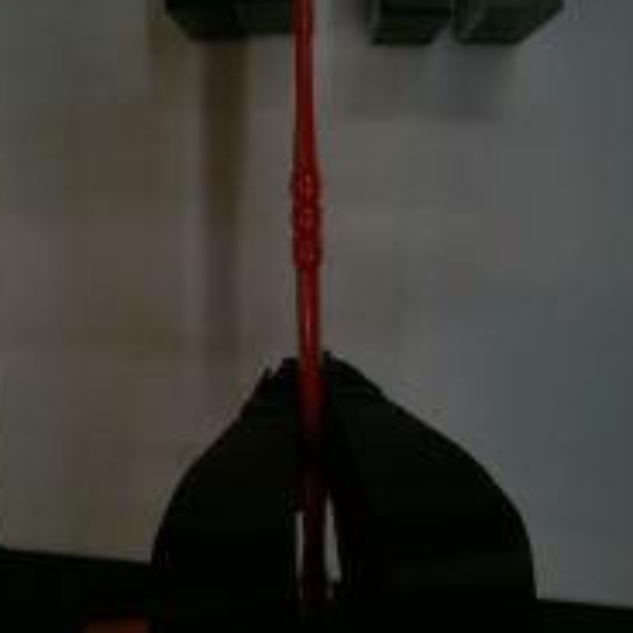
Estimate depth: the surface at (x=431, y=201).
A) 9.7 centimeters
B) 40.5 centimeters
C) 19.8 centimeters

C) 19.8 centimeters

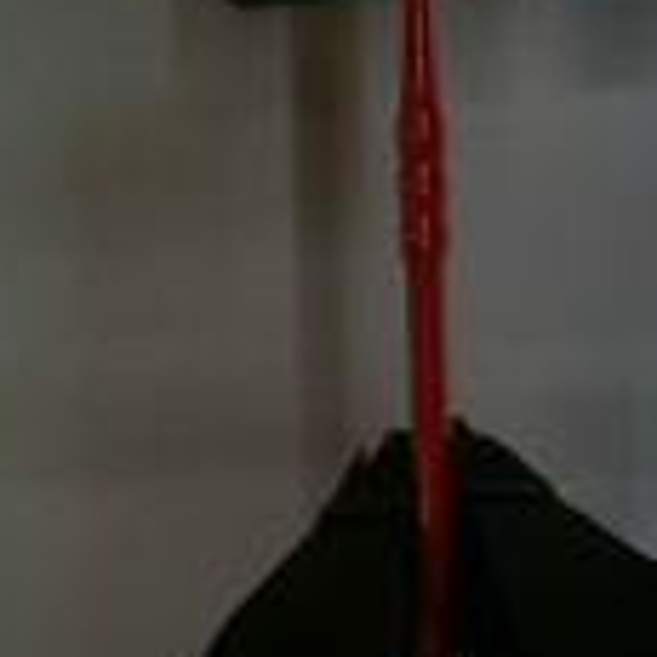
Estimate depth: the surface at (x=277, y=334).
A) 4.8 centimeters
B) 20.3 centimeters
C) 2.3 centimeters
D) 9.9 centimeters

B) 20.3 centimeters

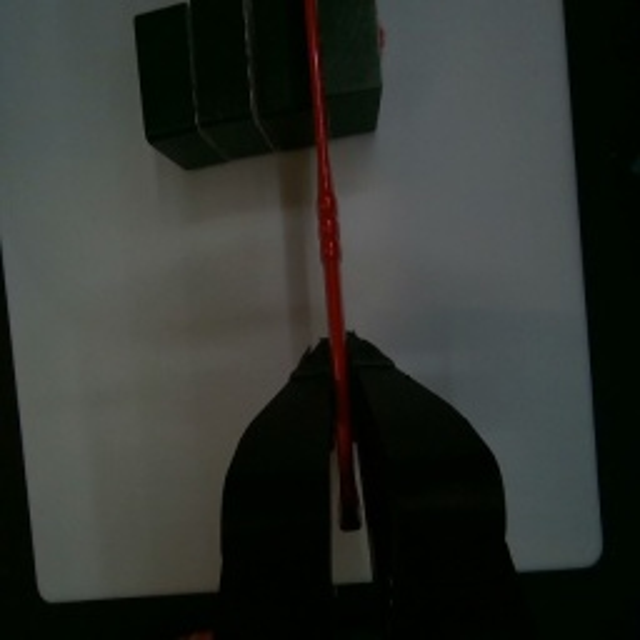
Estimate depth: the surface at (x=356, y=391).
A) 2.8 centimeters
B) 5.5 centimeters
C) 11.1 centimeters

C) 11.1 centimeters

